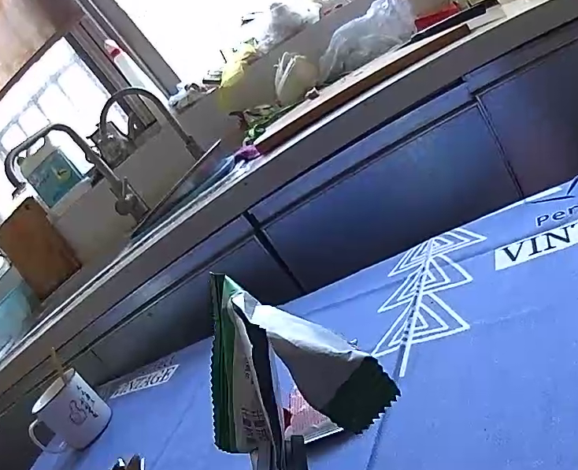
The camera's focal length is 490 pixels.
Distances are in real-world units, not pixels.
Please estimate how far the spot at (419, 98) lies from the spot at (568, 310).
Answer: Approximately 445 mm
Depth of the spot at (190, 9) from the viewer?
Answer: Approximately 1216 mm
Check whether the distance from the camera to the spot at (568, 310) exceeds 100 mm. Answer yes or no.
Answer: Yes
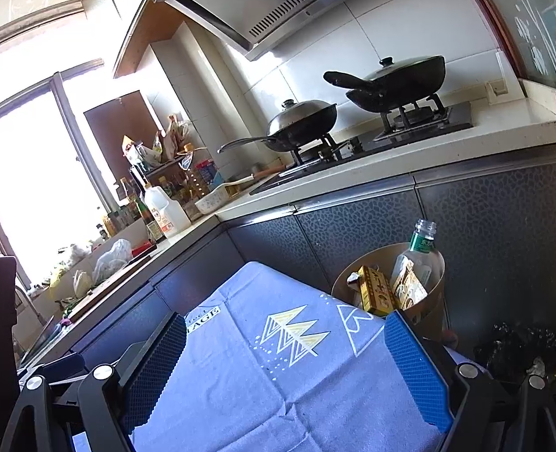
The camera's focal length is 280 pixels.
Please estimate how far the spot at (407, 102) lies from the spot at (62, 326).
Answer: Approximately 1279 mm
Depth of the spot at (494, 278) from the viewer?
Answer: Approximately 479 mm
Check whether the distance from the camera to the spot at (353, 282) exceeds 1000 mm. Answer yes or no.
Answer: No
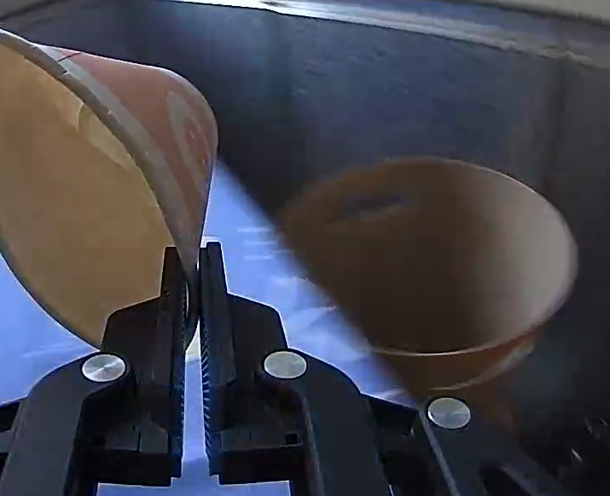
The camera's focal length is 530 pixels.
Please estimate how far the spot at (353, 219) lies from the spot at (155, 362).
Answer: Approximately 344 mm
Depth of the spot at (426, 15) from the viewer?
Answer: Approximately 451 mm
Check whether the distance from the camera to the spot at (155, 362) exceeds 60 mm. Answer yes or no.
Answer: Yes
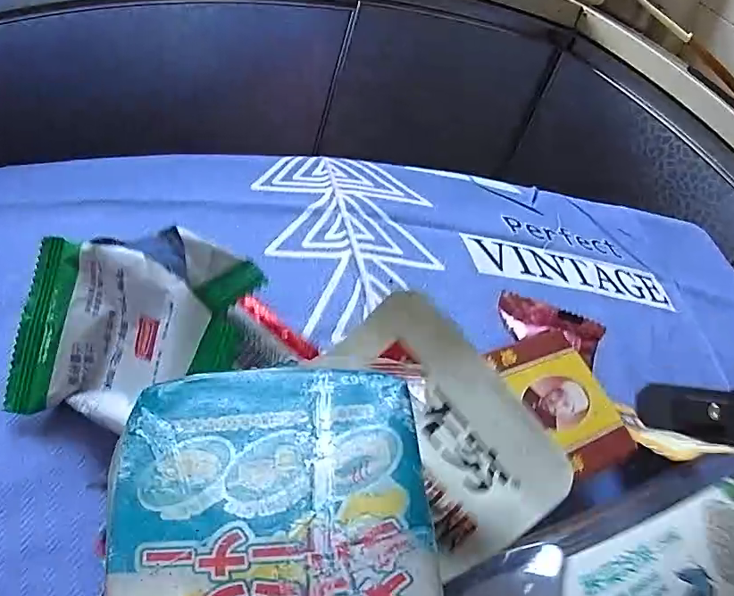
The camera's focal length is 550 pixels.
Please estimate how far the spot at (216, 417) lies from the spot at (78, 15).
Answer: Approximately 424 mm
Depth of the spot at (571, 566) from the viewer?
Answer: Approximately 121 mm
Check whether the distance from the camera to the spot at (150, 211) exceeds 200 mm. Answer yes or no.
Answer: Yes
